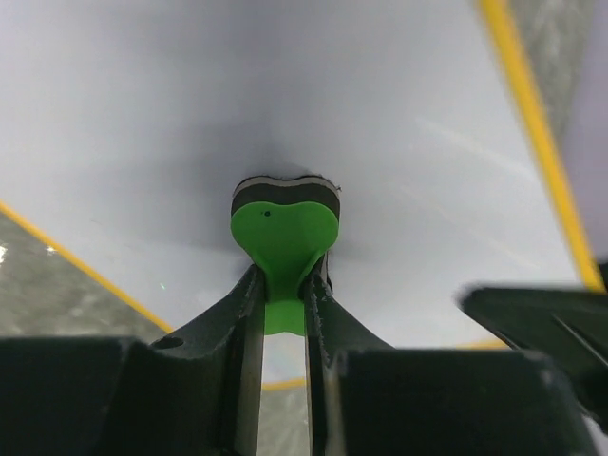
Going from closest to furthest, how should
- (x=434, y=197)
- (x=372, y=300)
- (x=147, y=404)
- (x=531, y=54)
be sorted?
(x=147, y=404) → (x=434, y=197) → (x=372, y=300) → (x=531, y=54)

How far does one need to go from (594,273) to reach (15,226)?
0.915 feet

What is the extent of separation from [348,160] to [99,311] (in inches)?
7.96

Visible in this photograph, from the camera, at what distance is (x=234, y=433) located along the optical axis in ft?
0.238

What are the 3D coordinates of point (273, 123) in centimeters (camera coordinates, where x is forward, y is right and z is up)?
(12.4, -1.0, 3.6)

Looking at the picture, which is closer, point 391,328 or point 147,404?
point 147,404

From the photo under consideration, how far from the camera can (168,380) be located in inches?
1.80

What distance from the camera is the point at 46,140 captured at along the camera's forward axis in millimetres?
146

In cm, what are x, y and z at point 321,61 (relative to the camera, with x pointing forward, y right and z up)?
(11.1, 0.6, 5.1)

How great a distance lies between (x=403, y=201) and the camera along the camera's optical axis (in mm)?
142

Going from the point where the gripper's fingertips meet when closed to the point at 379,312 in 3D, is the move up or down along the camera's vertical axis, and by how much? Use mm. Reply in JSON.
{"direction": "down", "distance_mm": 23}

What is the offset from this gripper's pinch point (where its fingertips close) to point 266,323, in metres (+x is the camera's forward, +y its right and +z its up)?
(0.003, -0.009, -0.020)

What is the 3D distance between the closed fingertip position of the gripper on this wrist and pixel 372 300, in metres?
0.053

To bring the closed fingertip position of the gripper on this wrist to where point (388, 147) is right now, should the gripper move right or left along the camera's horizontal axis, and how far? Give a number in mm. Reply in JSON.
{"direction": "right", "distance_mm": 35}

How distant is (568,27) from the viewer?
39.8 centimetres

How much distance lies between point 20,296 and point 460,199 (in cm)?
24.2

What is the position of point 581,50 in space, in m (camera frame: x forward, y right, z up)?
(0.429, 0.325, 0.209)

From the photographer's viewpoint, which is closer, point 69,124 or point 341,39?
point 341,39

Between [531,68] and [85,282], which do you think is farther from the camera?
[531,68]

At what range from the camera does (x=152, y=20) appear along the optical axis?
107mm

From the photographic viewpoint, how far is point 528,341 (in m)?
0.160

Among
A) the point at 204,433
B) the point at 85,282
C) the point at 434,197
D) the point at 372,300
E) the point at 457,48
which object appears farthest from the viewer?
the point at 85,282

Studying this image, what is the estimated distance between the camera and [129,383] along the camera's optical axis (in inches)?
1.43

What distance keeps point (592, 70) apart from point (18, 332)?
635mm

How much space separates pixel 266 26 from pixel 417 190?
7.3cm

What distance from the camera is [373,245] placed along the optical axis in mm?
158

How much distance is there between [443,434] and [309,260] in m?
0.104
